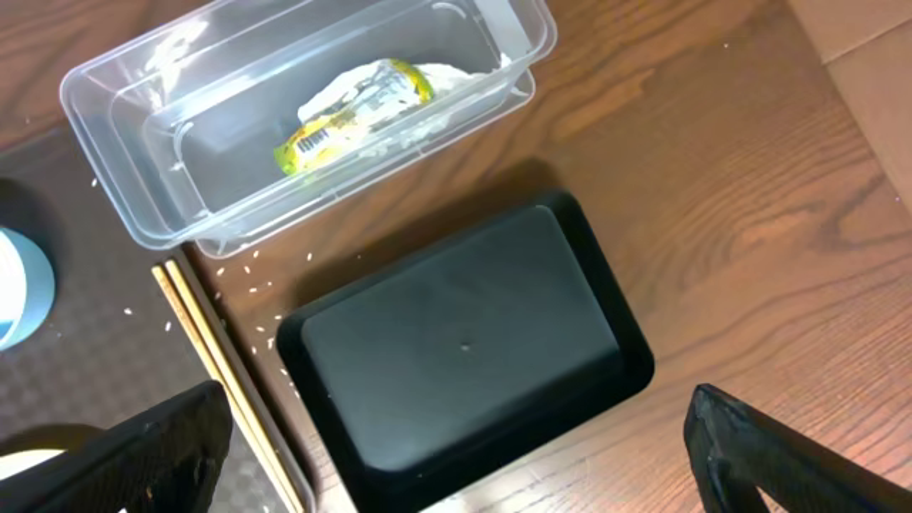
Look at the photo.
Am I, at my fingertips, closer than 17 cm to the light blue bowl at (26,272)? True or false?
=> False
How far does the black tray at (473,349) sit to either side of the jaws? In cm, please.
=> 1.8 right
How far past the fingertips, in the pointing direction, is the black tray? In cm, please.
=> 26.3
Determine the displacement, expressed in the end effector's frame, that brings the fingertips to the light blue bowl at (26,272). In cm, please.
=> 32.4 left, then 8.6 down, then 23.6 forward
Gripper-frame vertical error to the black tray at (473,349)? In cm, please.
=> 17.4 down
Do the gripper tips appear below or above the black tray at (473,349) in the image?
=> Below
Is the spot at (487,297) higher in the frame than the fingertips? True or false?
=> True
